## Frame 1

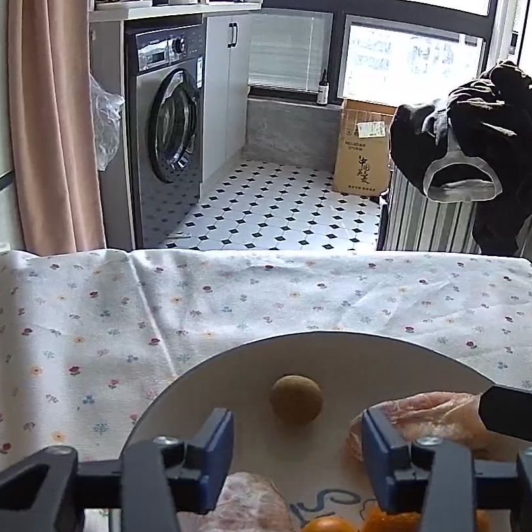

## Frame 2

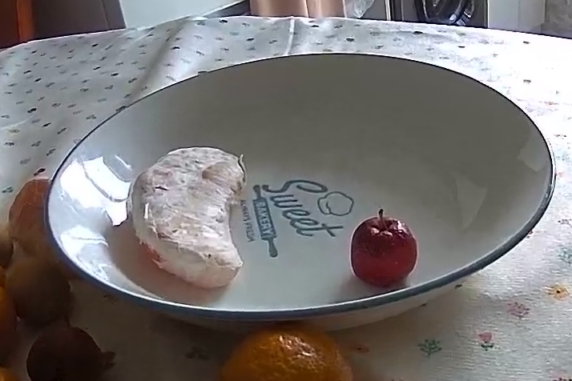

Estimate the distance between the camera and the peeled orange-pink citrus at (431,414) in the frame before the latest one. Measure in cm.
23.2
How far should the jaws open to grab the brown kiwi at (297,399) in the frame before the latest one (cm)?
2.6
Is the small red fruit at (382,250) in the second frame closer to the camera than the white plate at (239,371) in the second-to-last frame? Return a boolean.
true
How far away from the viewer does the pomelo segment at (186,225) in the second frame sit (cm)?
23.1
